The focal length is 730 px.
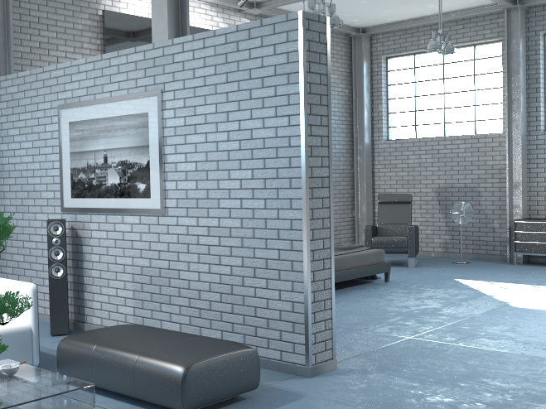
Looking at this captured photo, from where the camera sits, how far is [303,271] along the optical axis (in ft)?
16.5

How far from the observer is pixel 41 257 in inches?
284

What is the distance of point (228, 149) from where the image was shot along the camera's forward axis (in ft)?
17.9

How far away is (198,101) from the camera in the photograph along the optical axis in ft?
18.6

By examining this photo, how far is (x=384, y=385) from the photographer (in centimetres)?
483

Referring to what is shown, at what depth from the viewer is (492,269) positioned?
34.9ft

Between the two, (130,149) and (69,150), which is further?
(69,150)

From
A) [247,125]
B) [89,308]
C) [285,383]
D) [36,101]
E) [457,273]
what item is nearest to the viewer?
[285,383]

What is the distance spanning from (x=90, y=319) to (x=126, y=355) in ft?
7.78

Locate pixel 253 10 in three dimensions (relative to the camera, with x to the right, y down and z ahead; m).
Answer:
(-0.30, -2.87, 10.86)

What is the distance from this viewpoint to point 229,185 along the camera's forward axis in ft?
18.0

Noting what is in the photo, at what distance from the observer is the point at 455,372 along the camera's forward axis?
5.11 meters

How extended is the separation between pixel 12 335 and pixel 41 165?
248cm

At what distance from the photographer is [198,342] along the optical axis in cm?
463

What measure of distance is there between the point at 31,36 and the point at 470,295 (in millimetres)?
5825

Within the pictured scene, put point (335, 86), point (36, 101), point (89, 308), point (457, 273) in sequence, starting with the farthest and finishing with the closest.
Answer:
1. point (335, 86)
2. point (457, 273)
3. point (36, 101)
4. point (89, 308)

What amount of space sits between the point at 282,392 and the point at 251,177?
5.06 ft

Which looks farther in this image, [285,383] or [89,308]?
[89,308]

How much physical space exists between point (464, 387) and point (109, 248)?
10.8ft

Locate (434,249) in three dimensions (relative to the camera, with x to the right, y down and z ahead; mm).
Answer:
(2737, 766, 12534)

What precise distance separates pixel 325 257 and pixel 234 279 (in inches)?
29.1

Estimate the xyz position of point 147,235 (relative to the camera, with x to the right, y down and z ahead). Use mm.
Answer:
(-1055, 260, 6127)

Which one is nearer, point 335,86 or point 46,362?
point 46,362
